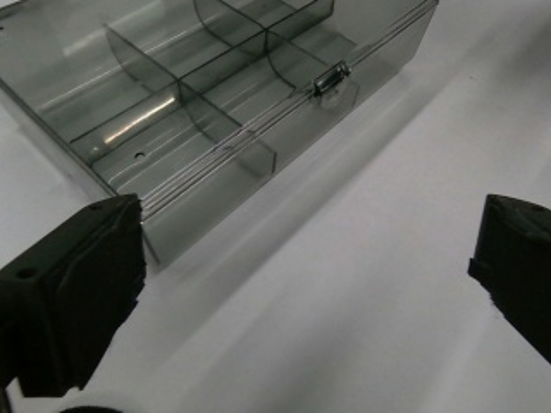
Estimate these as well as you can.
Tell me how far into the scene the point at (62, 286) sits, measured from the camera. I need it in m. Roughly 0.064 m
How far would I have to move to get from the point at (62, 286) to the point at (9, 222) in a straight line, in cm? Roughly 12.1 cm
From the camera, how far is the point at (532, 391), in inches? Roughly 5.2 in
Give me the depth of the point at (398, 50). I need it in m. Roughly 0.188 m
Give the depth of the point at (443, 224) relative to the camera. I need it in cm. Roughly 16.7 cm
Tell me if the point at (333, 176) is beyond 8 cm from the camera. Yes
